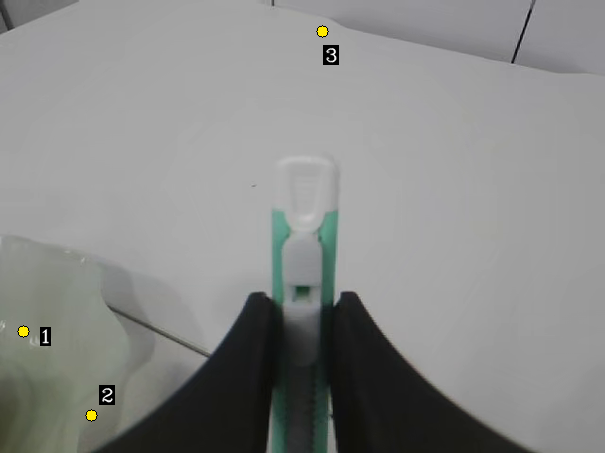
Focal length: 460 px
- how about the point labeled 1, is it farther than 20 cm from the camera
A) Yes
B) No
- A) Yes
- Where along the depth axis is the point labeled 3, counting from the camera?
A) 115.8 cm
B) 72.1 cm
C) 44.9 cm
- B) 72.1 cm
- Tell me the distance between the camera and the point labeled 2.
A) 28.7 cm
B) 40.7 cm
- A) 28.7 cm
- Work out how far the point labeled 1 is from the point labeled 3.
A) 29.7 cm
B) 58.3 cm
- B) 58.3 cm
